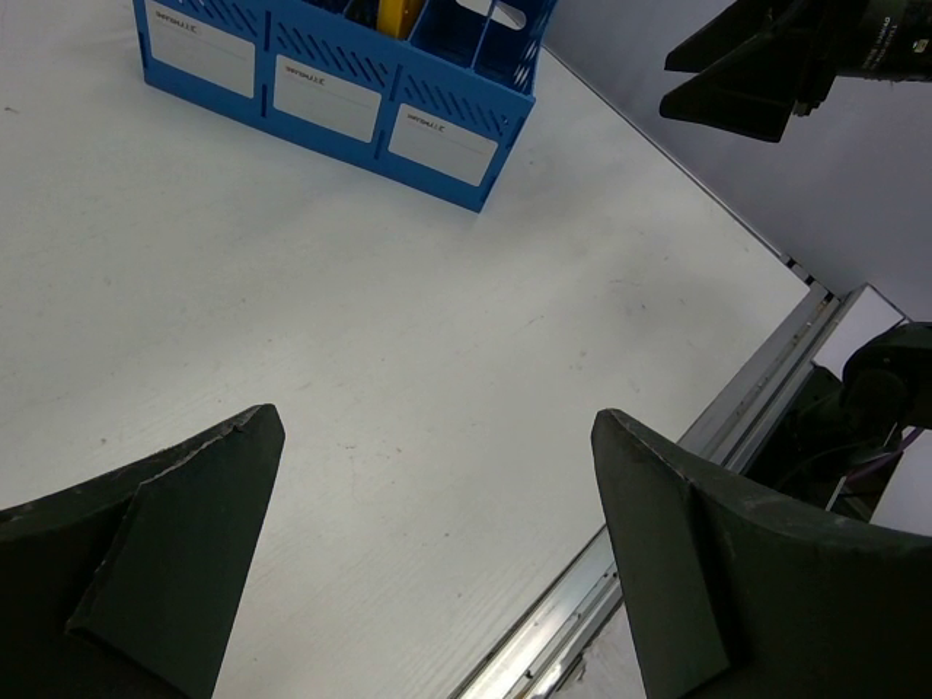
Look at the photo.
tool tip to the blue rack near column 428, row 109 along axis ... 0.366 m
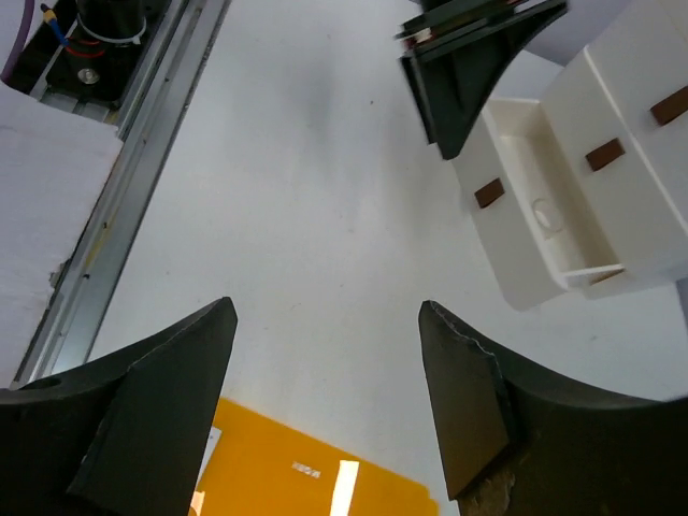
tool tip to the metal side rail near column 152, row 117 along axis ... 0.324 m
